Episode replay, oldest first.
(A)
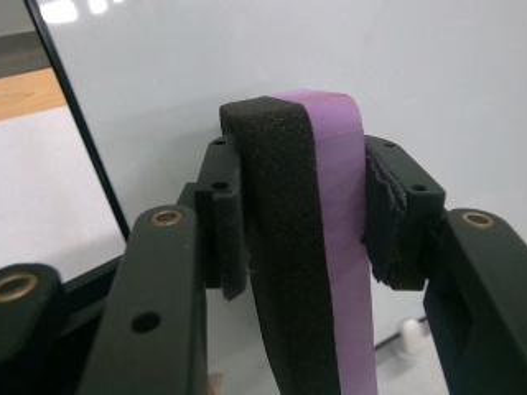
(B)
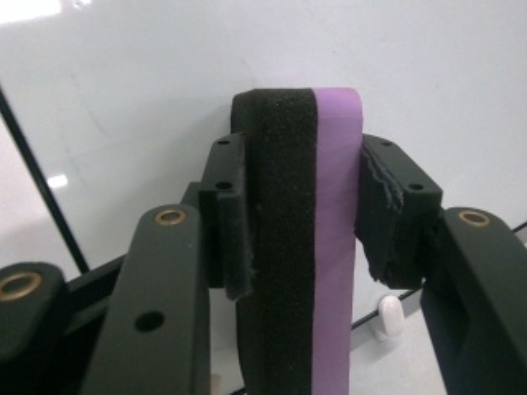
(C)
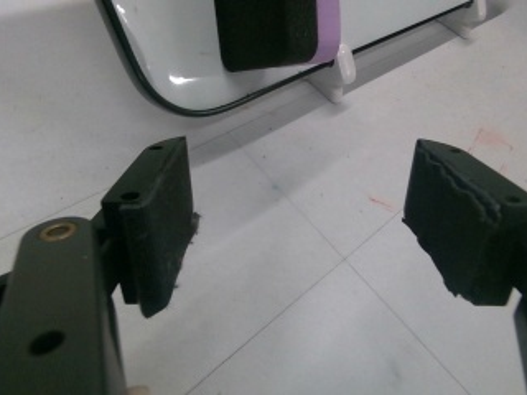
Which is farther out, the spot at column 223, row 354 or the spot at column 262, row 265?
The spot at column 262, row 265.
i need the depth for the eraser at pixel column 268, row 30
141 millimeters.
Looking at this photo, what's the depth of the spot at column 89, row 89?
200 millimeters.
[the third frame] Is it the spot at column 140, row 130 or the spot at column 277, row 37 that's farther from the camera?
The spot at column 140, row 130.
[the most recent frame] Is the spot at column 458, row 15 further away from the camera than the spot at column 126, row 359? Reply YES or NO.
YES.
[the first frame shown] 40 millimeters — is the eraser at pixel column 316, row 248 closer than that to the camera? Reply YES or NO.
NO.
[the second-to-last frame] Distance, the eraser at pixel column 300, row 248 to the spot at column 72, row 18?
94 millimeters.
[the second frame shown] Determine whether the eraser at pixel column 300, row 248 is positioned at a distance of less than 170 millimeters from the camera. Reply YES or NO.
YES.
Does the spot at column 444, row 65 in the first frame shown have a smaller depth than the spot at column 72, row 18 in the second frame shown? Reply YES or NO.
NO.
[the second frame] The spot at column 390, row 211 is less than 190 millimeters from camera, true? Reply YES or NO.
YES.
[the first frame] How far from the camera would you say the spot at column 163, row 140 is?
131 millimeters.
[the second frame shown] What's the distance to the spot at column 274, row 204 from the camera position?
99 millimeters.
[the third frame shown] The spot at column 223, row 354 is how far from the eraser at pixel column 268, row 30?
128 millimeters.
